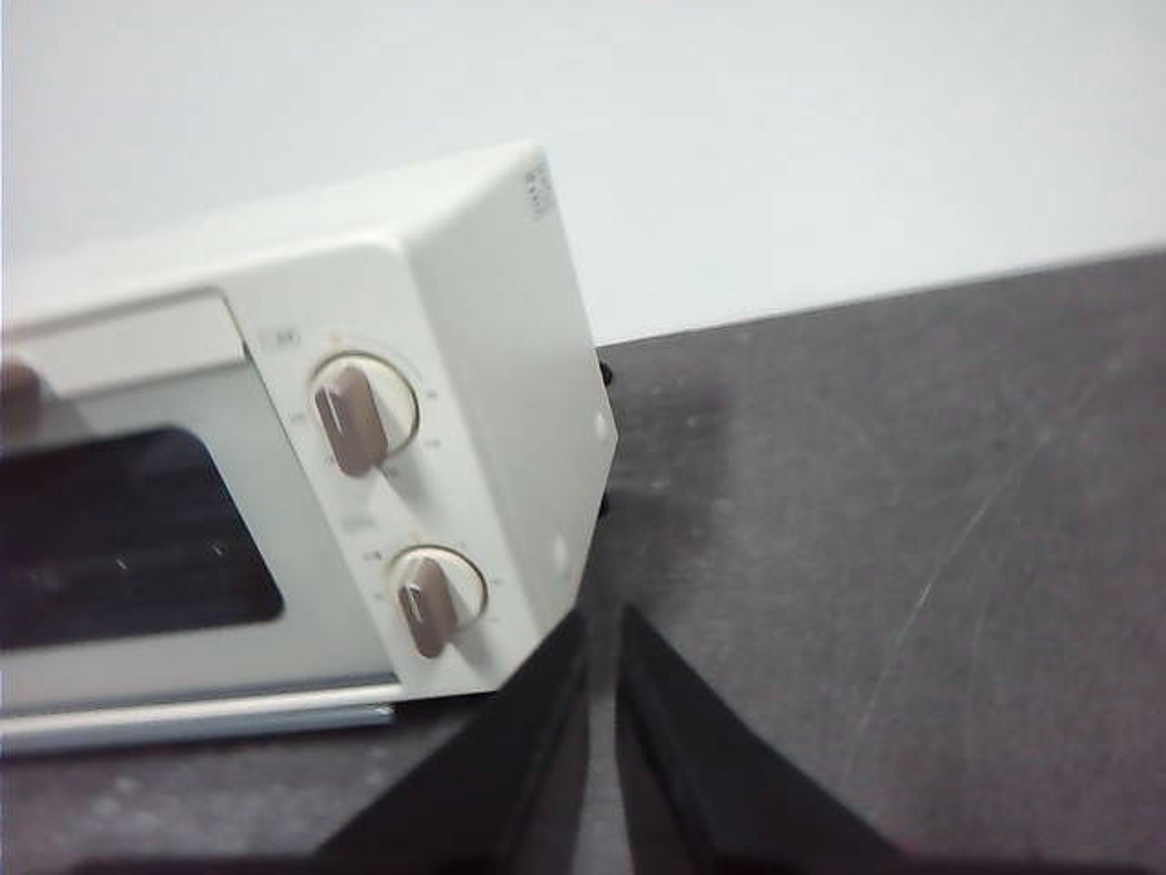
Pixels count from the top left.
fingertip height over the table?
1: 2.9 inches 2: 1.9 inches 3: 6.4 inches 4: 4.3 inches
3
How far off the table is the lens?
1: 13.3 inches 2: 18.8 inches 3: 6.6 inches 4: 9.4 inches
4
